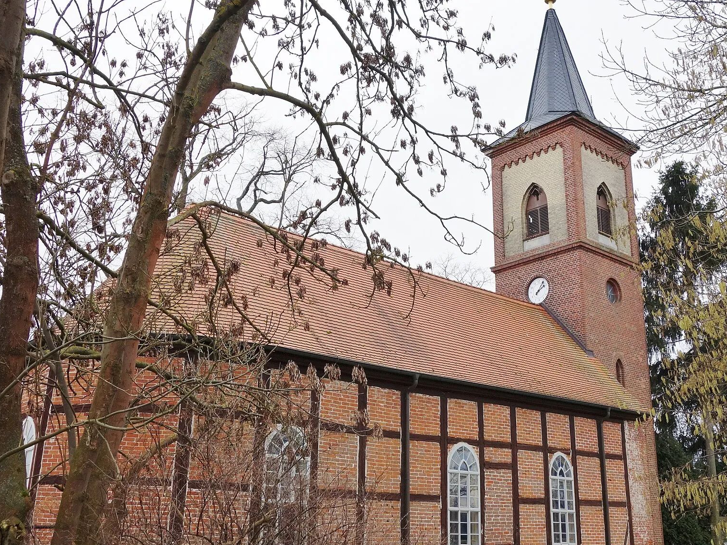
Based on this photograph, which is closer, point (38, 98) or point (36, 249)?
point (36, 249)

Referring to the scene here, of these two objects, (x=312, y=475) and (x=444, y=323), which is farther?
(x=444, y=323)

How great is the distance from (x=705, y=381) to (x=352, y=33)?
12.9 ft

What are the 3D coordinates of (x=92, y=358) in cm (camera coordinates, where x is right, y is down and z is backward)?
(-219, 70, -643)

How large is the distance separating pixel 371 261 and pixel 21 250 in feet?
8.33

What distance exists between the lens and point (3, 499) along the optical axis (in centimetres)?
433

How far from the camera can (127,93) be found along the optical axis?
5930 mm

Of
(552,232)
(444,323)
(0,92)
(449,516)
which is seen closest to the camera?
(0,92)

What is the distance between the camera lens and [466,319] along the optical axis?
16795 mm

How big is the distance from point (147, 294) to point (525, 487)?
11.1 meters

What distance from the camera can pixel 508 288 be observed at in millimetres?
21212

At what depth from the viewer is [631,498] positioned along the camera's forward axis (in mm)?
17002

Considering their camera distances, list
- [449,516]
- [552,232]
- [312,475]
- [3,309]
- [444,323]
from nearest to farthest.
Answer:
[3,309]
[312,475]
[449,516]
[444,323]
[552,232]

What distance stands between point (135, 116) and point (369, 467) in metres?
7.68

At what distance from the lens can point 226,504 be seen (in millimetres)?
4566

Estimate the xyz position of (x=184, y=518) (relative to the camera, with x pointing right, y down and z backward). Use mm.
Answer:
(-1045, 1444, -4600)

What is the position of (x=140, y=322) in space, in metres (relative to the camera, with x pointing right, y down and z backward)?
(-1.41, 0.31, -4.99)

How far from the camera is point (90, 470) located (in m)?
4.58

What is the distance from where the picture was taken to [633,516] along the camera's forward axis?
16937mm

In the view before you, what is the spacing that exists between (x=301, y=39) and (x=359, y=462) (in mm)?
7423

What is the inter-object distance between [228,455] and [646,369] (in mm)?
17495

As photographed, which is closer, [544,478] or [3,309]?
[3,309]

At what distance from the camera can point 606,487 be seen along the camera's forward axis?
16210 millimetres
